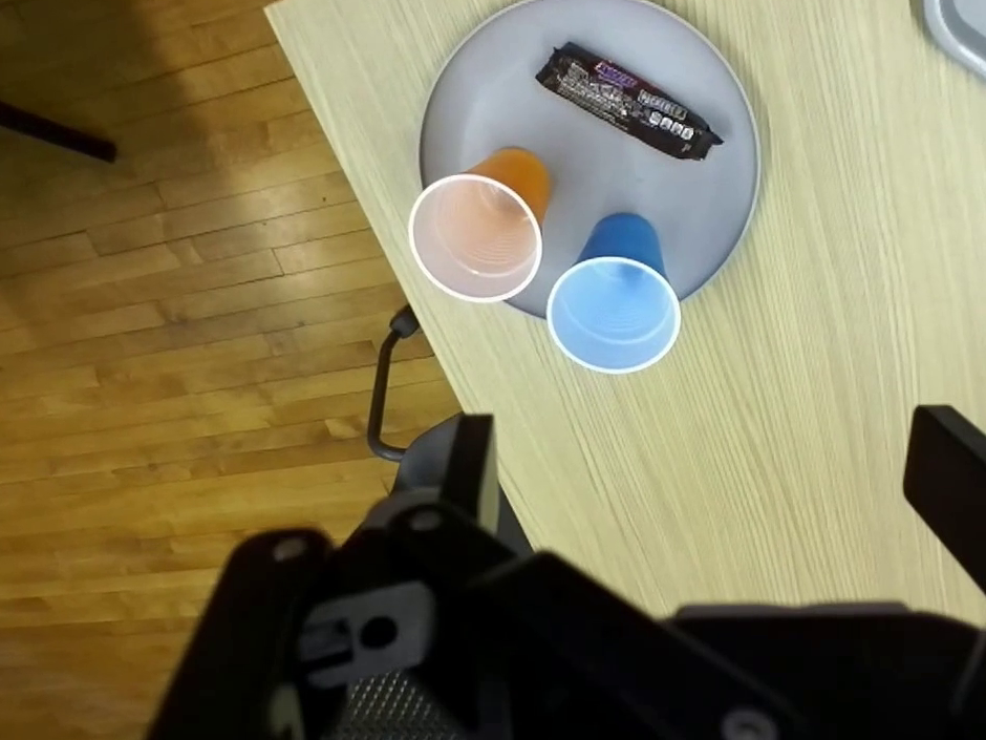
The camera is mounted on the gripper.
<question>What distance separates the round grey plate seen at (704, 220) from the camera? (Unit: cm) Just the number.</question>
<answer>60.6</answer>
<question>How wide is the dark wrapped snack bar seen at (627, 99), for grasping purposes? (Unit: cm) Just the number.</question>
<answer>3.7</answer>
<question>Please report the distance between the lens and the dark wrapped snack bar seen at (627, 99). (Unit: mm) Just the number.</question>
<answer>559</answer>
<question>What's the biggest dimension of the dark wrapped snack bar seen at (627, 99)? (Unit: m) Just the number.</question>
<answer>0.134</answer>
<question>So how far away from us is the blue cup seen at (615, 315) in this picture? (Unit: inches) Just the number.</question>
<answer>24.3</answer>
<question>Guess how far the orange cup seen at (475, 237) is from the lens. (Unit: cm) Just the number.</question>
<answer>58.7</answer>
